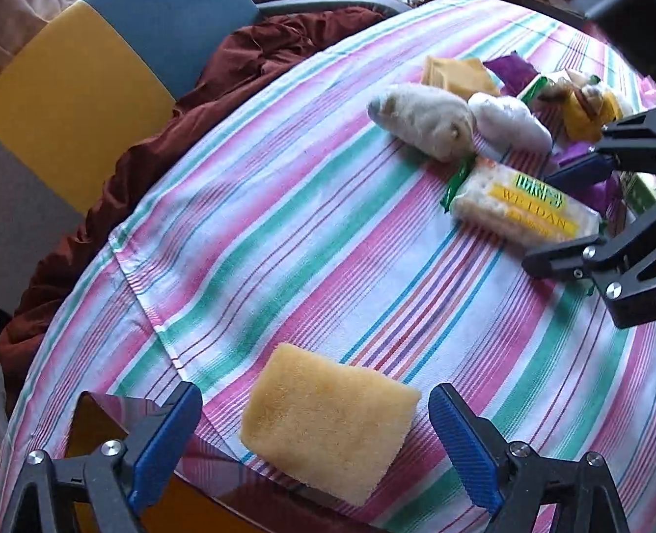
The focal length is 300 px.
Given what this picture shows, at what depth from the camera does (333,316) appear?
0.16 meters

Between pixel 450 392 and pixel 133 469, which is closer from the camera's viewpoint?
pixel 133 469

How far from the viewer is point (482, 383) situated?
0.12m

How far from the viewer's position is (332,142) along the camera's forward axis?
0.23 meters

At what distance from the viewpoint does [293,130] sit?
24.5 cm

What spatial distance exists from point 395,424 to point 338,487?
0.113ft

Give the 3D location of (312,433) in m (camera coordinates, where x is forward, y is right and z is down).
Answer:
(0.103, -0.005, 0.064)

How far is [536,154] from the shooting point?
184mm

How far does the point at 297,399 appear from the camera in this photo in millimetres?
109

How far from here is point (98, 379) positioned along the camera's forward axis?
17.8 cm

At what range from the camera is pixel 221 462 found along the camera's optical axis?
12.1 centimetres

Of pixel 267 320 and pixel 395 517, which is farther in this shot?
pixel 267 320

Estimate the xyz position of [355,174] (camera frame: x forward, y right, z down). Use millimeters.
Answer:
(204, 19, -64)

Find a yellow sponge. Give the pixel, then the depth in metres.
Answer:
(328, 426), 0.103 metres

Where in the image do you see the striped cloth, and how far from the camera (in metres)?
[266,229], 0.197 metres

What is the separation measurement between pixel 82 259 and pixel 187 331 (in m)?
0.23

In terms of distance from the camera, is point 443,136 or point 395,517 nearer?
point 395,517

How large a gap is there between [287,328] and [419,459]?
0.10m

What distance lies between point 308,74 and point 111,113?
55.6cm
